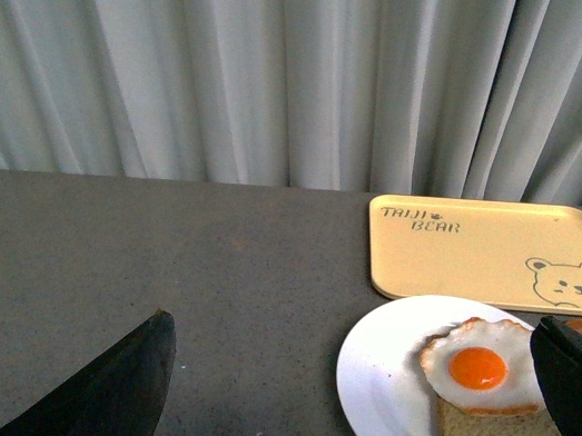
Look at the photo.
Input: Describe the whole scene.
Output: A dark tabletop stands in front of a grey pleated curtain. On its right side are a white plate with a fried egg on what looks like bread, and a pale yellow-orange tray with lettering and a bear drawing. Two black gripper fingers reach in from the lower left and the right edge.
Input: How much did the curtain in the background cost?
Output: The photo can't show what the curtain cost, so I can't tell.
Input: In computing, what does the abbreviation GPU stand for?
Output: It stands for graphics processing unit.
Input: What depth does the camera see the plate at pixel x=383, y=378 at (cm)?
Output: 37
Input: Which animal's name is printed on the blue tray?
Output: The tray isn't blue but pale yellow-orange, and the animal named on it is a bear.
